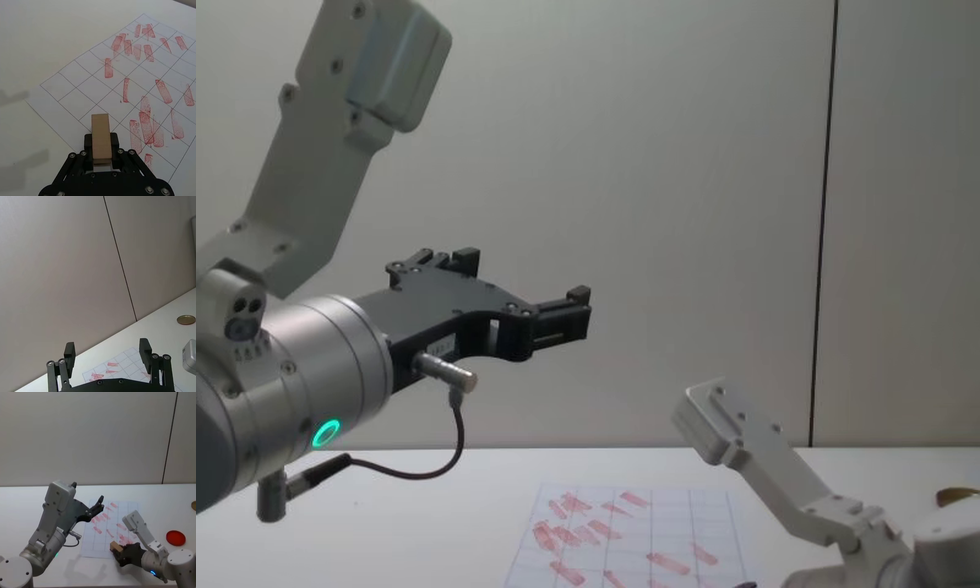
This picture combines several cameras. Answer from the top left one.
Please report the distance between the lens and the stamp located at (100, 135). In centimeters, please.
Answer: 16.1
Tell me the distance from the camera to the spot at pixel (147, 38). In centimeters, please.
Answer: 24.5
What depth does the camera see the spot at pixel (132, 47) at, in centimeters?
Answer: 23.7
Tell me the distance from the viewpoint to the spot at pixel (187, 101). In centimeters, please.
Answer: 19.9
